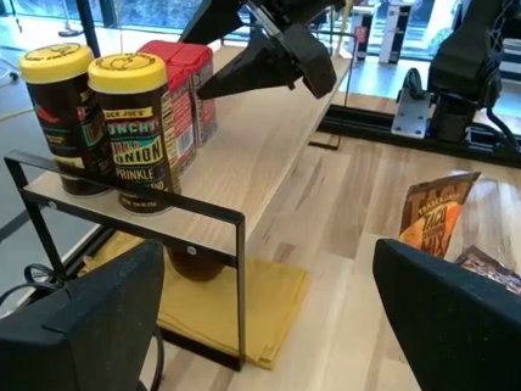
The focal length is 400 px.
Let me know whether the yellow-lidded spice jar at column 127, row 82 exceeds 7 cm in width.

nope

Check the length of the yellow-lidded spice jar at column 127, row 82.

roughly 9.0 cm

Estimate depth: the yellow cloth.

roughly 39.3 cm

